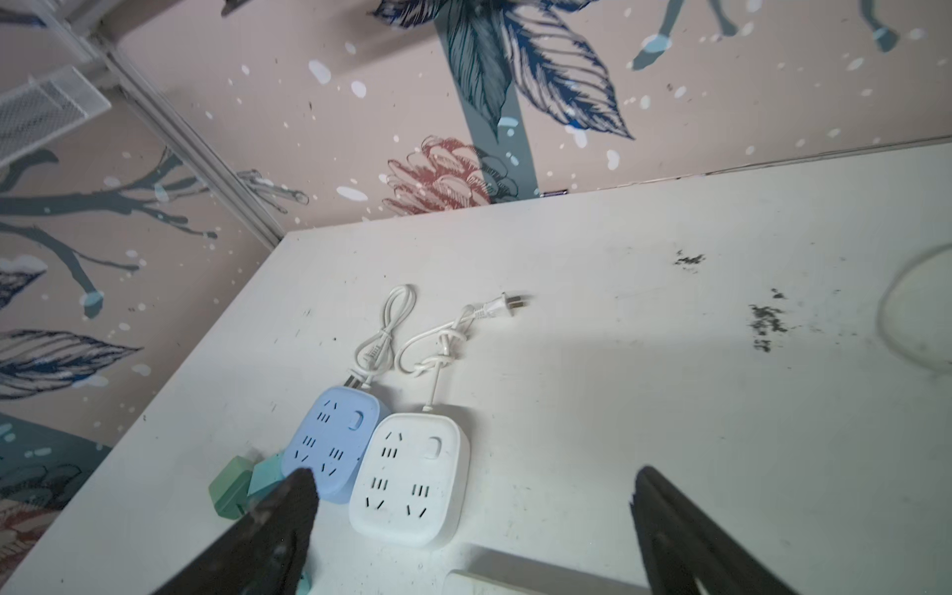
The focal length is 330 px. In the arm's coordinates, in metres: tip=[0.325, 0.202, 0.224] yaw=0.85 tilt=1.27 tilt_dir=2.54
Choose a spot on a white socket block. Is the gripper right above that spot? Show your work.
White socket block: at (408, 494)
Where the gripper would land: (577, 580)
Gap right in the picture ≈ -0.123 m
Gap up in the picture ≈ 0.055 m
Picture right, in the arm's axes = (cos(yaw), sin(yaw)) = (cos(0.85), sin(0.85)) = (0.660, 0.751)
Picture up, in the arm's axes = (-sin(yaw), cos(yaw)) = (-0.751, 0.660)
Move = gap right × picture right + gap up × picture up = -0.123 × (0.660, 0.751) + 0.055 × (-0.751, 0.660) = (-0.122, -0.056) m
Target = tip + move = (0.325, 0.202) + (-0.122, -0.056) = (0.203, 0.146) m
Length of the move = √((-0.122)² + (-0.056)²) = 0.134 m
Lined up (within 0.02 m)? 0.134 ≥ 0.02, so no
